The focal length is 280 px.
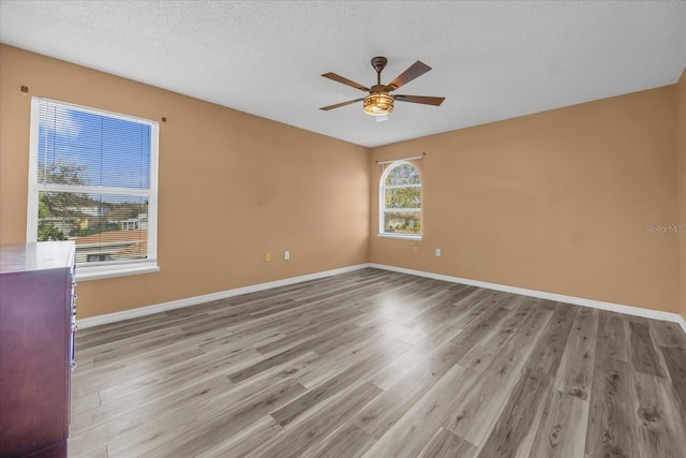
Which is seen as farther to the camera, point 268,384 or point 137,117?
point 137,117

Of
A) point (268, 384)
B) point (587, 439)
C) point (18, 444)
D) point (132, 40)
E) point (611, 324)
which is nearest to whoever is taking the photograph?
point (18, 444)

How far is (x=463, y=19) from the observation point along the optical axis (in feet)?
6.60

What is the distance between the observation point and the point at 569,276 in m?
3.56

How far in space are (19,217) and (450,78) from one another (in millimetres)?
4218

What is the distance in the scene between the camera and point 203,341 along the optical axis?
96.7 inches

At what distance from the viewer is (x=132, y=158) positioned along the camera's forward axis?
3.06 m

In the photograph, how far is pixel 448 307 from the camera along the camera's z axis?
11.1 feet

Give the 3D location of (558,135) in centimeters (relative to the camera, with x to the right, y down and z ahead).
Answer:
(280, -121, 360)

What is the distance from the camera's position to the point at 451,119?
406 cm

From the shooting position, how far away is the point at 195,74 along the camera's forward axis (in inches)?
111

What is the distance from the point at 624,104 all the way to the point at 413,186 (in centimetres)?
288

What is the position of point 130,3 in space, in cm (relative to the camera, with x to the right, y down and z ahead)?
(-145, -153, 189)

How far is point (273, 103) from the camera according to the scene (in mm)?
3541

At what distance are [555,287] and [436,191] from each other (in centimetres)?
219

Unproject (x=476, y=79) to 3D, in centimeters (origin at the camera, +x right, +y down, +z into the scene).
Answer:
(139, -155, 288)

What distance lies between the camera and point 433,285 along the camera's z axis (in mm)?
4379

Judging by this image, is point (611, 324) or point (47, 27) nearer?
point (47, 27)

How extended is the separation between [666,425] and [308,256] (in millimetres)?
4030

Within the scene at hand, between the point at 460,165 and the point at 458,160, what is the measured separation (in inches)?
3.9

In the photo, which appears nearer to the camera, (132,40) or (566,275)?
(132,40)

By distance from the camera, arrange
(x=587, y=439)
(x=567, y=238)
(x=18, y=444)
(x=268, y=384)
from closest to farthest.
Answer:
(x=18, y=444)
(x=587, y=439)
(x=268, y=384)
(x=567, y=238)

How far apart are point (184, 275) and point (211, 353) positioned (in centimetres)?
147
